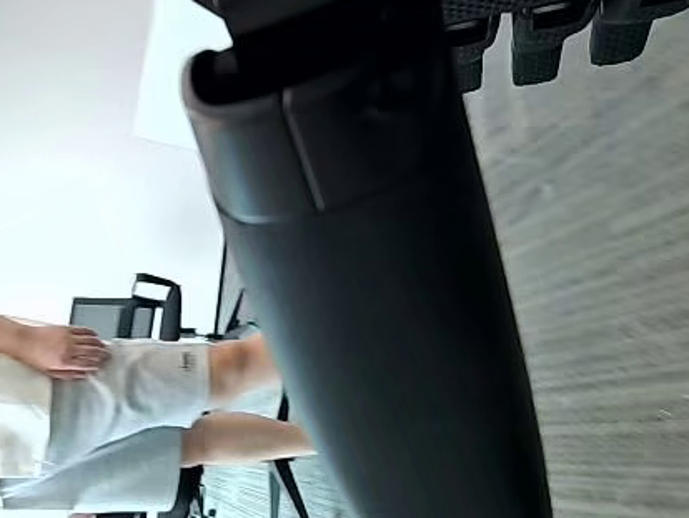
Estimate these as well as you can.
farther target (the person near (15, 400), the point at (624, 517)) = person near (15, 400)
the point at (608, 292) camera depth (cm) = 74.8
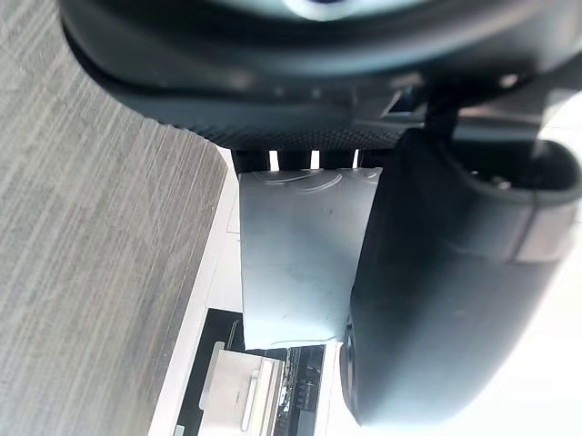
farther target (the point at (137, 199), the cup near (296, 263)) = point at (137, 199)
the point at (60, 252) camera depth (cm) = 80.9
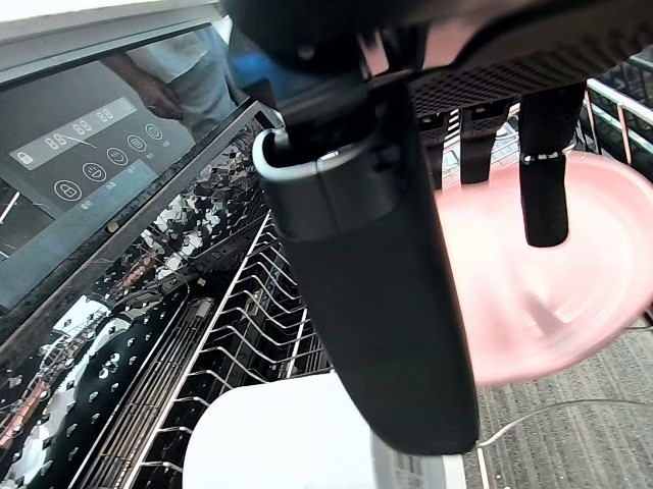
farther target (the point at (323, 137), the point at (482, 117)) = point at (482, 117)
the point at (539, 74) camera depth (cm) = 6.0
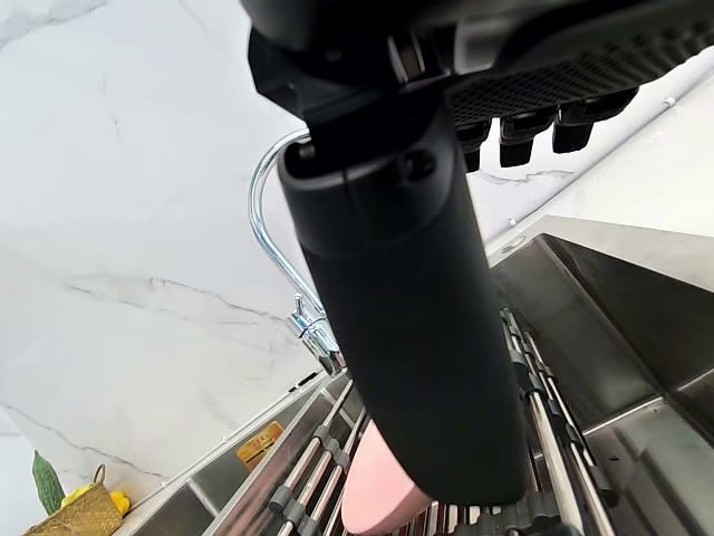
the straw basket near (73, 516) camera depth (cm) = 44.3
